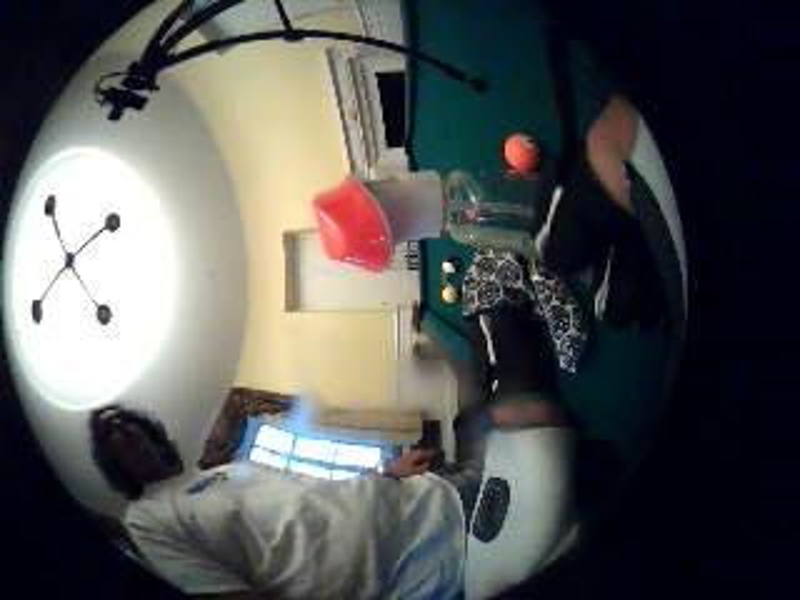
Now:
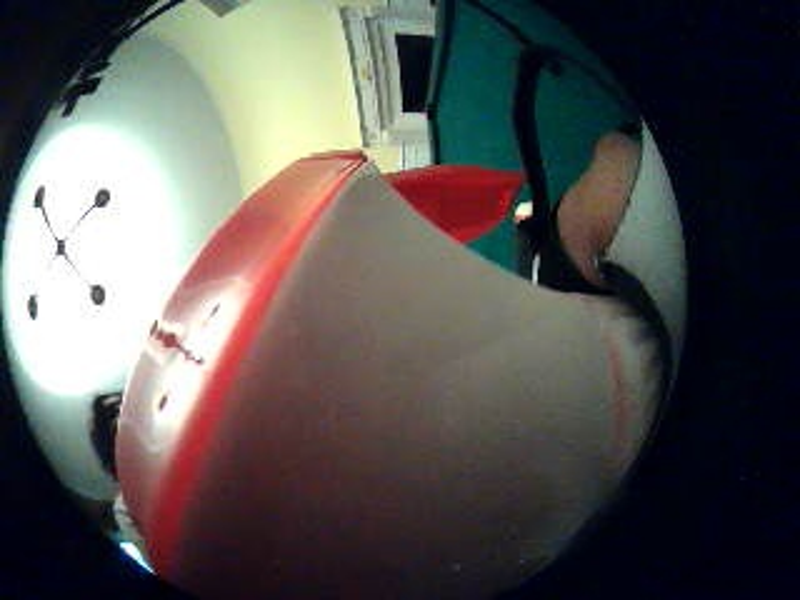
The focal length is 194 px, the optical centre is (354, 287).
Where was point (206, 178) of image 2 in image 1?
[208, 217]
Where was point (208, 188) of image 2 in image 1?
[210, 227]
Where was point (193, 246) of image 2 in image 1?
[196, 281]
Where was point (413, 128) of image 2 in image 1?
[395, 163]
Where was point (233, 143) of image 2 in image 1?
[233, 184]
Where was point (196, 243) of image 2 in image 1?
[198, 279]
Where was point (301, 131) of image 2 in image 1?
[295, 172]
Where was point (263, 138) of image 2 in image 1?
[261, 180]
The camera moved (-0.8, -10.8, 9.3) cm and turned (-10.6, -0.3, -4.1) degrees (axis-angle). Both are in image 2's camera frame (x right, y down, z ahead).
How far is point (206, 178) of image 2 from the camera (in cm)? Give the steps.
In image 1: (208, 217)
Lens distortion: too large to triangulate
Depth ≈ 240.0 cm
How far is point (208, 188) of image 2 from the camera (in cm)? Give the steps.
In image 1: (210, 227)
Lens distortion: too large to triangulate
Depth ≈ 249.5 cm
